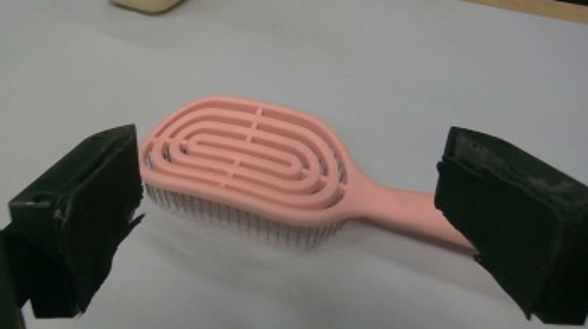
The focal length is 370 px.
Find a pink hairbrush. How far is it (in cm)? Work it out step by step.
Position in the image: (247, 164)
Edge pixels: (294, 242), (327, 128)
Apparent size = sqrt((327 - 294)^2 + (242 - 128)^2) = 119 px
Physical size: about 6.4 cm
Depth = focal length * physical size / apparent size = 370 * 6.4 / 119 = 19.9 cm
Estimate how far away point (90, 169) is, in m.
0.071
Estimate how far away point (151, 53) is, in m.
0.318
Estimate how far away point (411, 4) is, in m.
0.378
